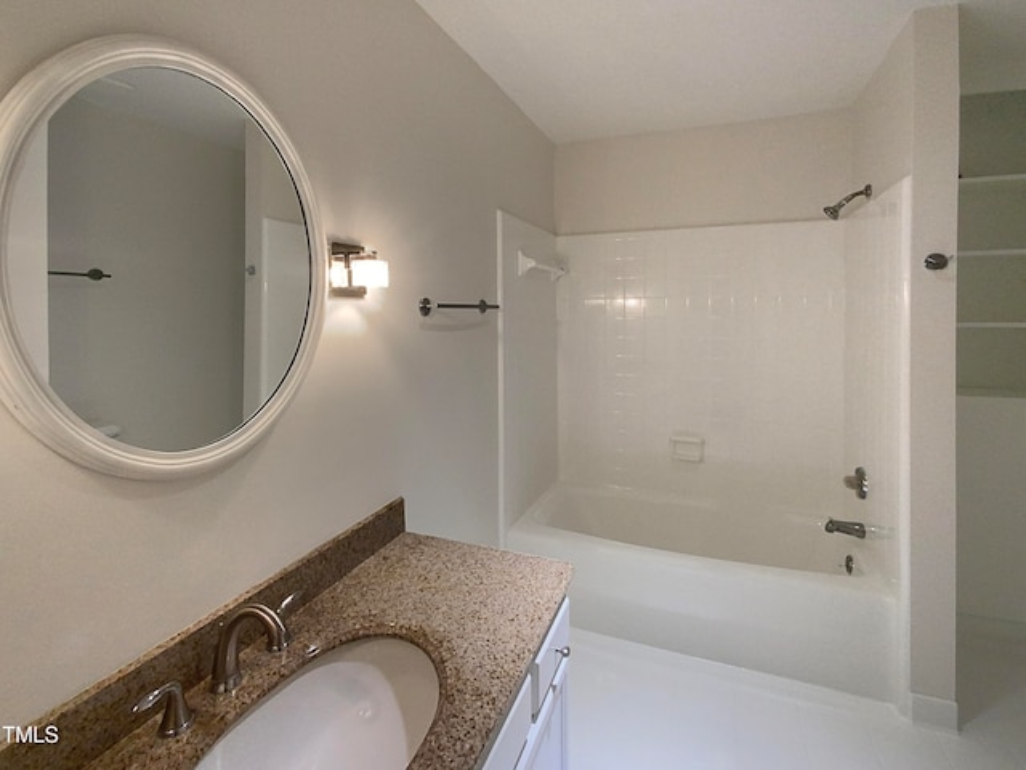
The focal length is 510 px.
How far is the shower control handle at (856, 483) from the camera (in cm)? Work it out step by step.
Edges: (859, 466), (859, 499)
Real size ≈ 15.1 cm
Size in the image = 499 − 466 = 33 px
Distance = focal length × real size / size in the image = 510 × 15.1 / 33 = 233.4 cm
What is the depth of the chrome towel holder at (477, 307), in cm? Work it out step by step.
Edges: (418, 309), (499, 304)
Real size ≈ 29.8 cm
Size in the image = √((499 − 418)² + (309 − 304)²) = 81 px
Distance = focal length × real size / size in the image = 510 × 29.8 / 81 = 187.6 cm
